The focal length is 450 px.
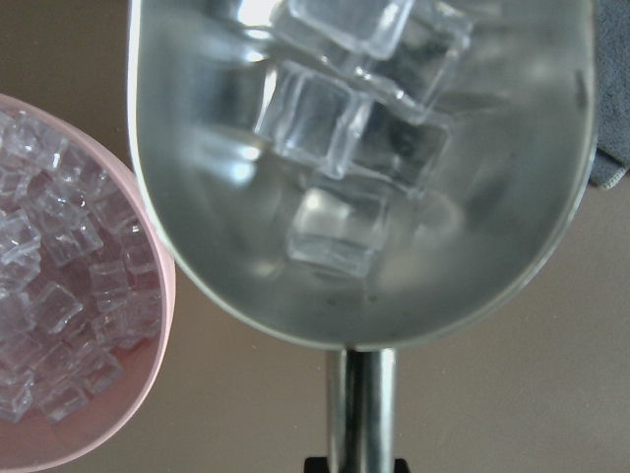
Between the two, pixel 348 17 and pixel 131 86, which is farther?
pixel 348 17

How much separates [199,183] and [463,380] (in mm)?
300

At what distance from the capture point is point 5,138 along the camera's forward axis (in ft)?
0.81

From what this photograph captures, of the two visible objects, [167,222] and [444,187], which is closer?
[167,222]

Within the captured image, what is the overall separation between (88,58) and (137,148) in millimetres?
254

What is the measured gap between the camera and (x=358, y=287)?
91 millimetres

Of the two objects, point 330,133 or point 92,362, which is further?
point 92,362

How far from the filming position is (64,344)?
0.921ft

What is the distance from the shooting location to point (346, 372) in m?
0.08

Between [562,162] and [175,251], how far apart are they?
9.1 cm

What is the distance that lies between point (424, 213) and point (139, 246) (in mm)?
208

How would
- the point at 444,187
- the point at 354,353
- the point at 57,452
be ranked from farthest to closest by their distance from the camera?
the point at 57,452, the point at 444,187, the point at 354,353

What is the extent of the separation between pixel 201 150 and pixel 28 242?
0.729ft

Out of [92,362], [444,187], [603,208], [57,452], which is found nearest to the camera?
[444,187]

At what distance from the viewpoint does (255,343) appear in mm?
330

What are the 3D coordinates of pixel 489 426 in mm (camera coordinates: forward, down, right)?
(344, 145, 131)

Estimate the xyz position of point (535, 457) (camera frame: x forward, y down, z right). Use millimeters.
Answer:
(349, 171, 169)

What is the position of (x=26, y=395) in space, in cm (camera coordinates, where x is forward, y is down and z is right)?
(27.0, 9.6, -17.3)

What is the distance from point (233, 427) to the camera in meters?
0.34

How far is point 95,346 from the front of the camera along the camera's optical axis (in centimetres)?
28.1

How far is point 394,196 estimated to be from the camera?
0.363ft

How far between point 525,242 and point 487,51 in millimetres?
55

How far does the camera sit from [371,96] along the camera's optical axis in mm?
124
